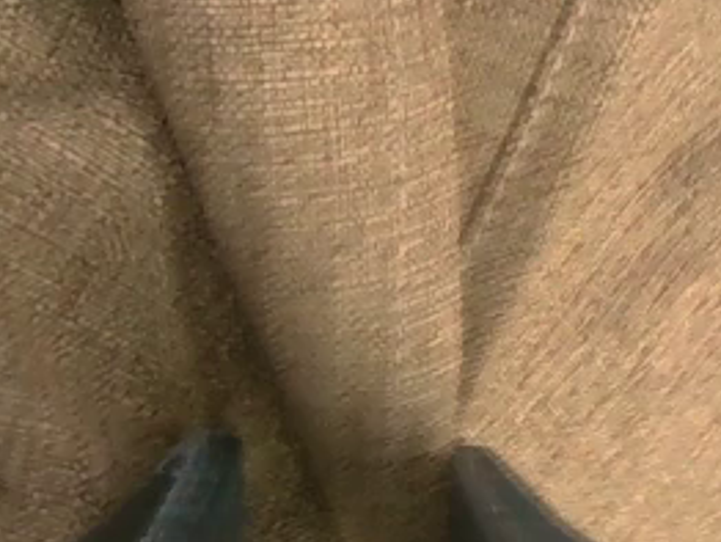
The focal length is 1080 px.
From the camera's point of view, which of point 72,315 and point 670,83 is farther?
point 670,83

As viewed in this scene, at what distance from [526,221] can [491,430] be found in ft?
0.102

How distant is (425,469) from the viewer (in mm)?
137

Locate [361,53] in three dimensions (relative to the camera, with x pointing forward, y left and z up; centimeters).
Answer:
(11.7, 0.0, 2.3)

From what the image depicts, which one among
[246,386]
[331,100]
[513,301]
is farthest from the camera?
[513,301]

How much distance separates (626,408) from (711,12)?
0.207 feet

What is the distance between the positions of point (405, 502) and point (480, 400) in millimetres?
25

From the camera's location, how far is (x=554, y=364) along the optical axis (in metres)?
0.163

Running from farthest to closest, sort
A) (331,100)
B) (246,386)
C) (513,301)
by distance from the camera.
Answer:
(513,301), (246,386), (331,100)

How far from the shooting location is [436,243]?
0.129 meters

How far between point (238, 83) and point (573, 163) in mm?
65

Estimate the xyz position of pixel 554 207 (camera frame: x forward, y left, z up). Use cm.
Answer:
(16.1, -2.9, 0.9)

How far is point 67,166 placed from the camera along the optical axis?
120 millimetres

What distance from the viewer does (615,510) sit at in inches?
6.97

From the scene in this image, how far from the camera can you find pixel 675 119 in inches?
6.72

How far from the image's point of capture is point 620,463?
0.174 metres

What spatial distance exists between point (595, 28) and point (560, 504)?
0.073 m

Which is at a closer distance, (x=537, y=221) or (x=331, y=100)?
(x=331, y=100)

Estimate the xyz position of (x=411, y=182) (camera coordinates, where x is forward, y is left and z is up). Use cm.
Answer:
(12.4, -0.6, 1.0)

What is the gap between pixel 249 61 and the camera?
0.112m

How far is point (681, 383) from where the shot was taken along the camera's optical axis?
178 mm

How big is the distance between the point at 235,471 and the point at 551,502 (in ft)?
0.192
